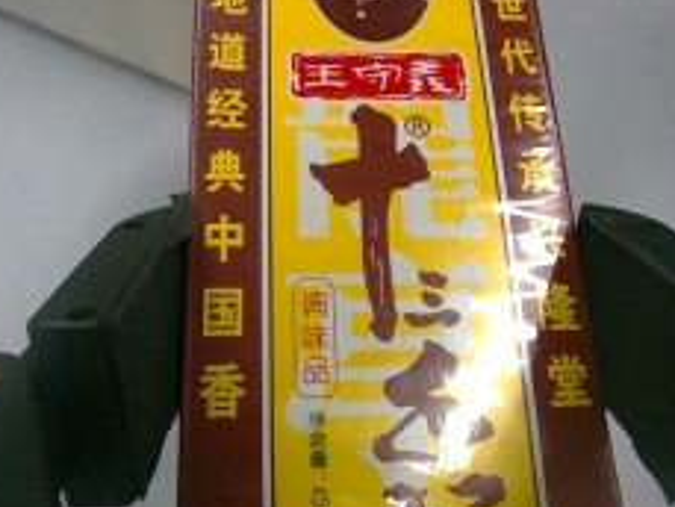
Operator: Range to the spot at (652, 190) in centimetres?
Robot: Approximately 20.8 centimetres.
Operator: Straight-line distance, the spot at (652, 190) to the spot at (440, 446) in centimetres?
Robot: Approximately 16.4 centimetres.
Operator: Camera distance of the spot at (346, 145) in centimetres?
Robot: Approximately 9.3 centimetres.
Operator: The spot at (440, 299) — depth in centimetres?
Robot: Approximately 8.6 centimetres.
Operator: is the spot at (440, 446) closer than 19 centimetres to the camera
(yes/no)
Robot: Yes.
